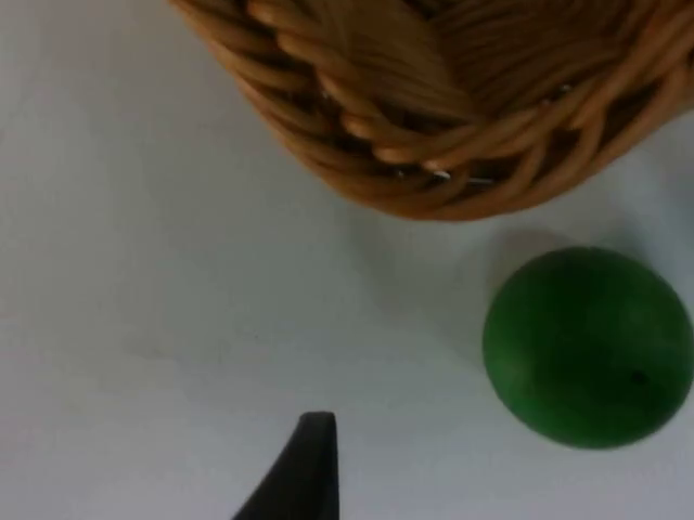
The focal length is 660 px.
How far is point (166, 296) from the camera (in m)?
0.163
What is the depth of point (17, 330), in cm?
16.3
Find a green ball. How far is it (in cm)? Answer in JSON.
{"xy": [589, 346], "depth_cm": 13.4}
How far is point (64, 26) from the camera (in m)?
0.156
